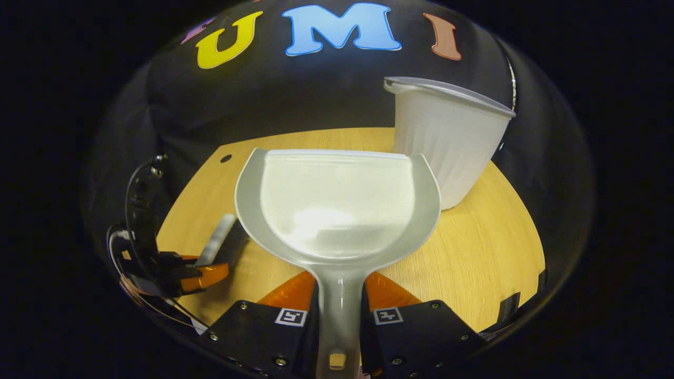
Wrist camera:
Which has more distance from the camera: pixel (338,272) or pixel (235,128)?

Pixel (235,128).

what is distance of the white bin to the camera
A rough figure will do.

19 cm.

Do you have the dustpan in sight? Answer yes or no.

Yes.

